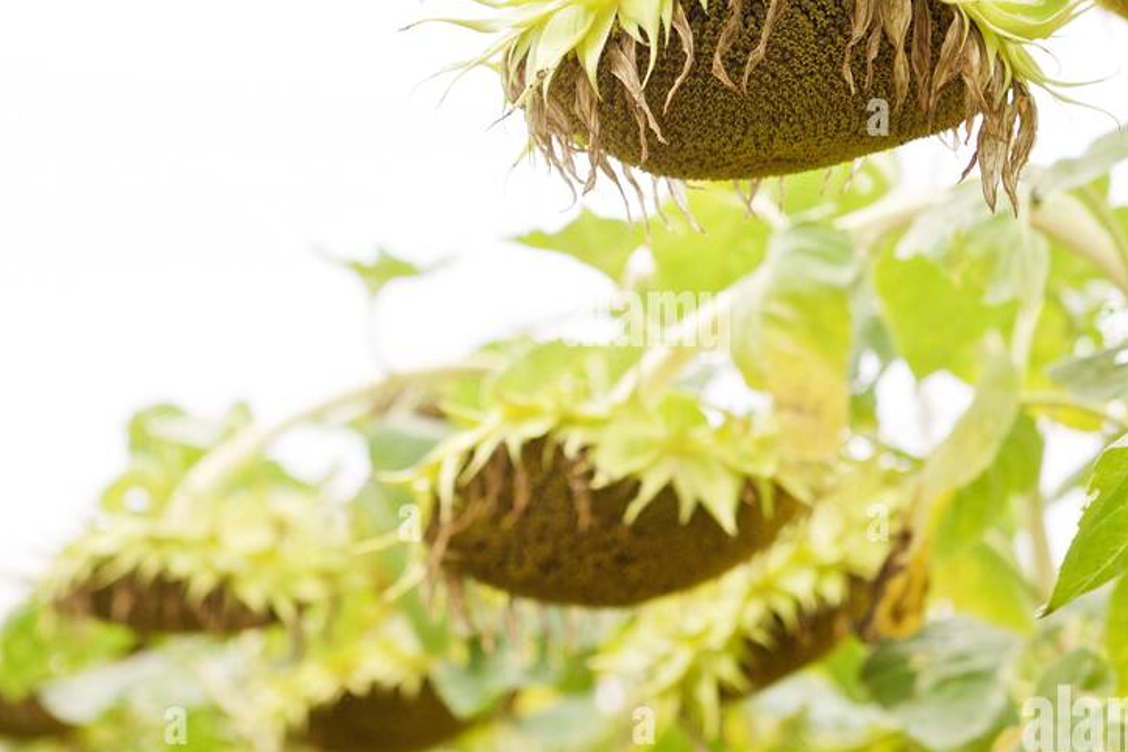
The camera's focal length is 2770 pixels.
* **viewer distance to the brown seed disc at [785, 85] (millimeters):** 994
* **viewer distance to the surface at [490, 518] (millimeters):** 1333
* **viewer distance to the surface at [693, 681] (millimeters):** 1513
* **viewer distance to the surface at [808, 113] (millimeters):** 1000
